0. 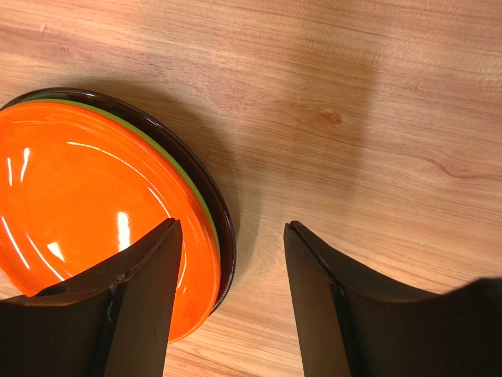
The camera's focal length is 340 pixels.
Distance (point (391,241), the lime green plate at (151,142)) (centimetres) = 12.7
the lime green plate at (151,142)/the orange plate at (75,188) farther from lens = orange plate
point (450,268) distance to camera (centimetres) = 17.5
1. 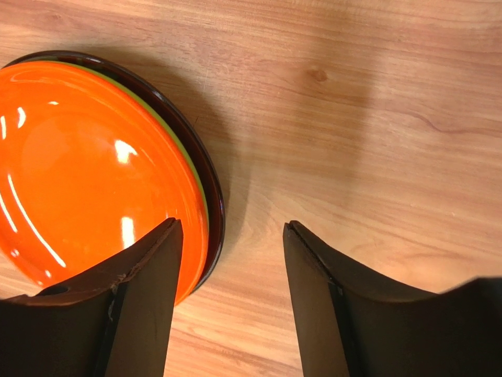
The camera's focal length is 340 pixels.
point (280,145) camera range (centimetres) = 17.0
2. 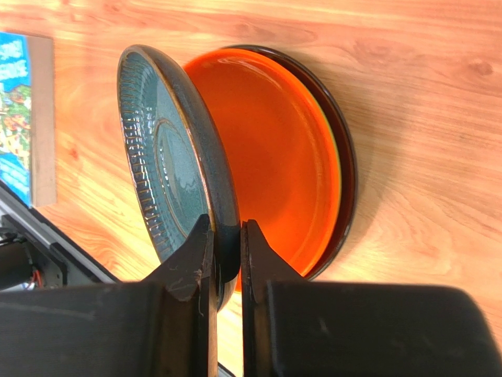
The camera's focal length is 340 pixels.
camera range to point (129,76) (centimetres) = 18.2
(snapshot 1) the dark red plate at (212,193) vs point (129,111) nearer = point (129,111)
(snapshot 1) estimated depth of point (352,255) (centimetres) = 18.8
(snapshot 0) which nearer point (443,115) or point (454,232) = point (443,115)
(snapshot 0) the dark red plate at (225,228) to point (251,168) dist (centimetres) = 3.3
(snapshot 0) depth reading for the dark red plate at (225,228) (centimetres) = 16.3
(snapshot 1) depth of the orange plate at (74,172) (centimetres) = 18.4
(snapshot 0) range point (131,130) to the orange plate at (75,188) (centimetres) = 7.1
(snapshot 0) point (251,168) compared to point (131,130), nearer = point (131,130)
